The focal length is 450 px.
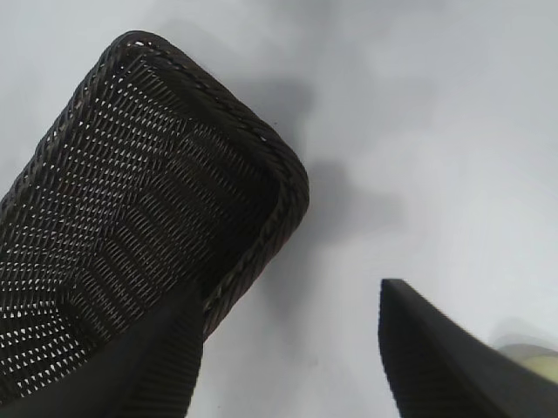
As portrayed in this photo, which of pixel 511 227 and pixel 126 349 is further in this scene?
pixel 511 227

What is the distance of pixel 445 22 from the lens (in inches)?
13.41

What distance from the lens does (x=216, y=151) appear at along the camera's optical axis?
1.240 feet

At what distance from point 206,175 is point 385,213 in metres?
0.152

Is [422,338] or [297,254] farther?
[297,254]

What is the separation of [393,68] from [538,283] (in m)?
0.183

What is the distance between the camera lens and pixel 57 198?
1.150 ft

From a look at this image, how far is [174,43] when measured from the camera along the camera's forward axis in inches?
16.96

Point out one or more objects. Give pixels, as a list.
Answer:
- basket (292,186)
- pastry (536,360)

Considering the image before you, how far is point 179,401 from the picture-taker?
11.7 cm

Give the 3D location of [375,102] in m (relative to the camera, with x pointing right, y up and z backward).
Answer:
(0.072, 0.075, -0.347)

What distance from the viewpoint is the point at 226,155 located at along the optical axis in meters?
0.374

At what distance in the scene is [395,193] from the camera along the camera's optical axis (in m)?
0.328

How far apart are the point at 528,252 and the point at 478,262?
3.1 centimetres

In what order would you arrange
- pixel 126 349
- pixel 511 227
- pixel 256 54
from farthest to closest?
pixel 256 54 → pixel 511 227 → pixel 126 349

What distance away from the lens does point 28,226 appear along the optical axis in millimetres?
344

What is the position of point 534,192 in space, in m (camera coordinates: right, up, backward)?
(0.166, 0.004, -0.296)
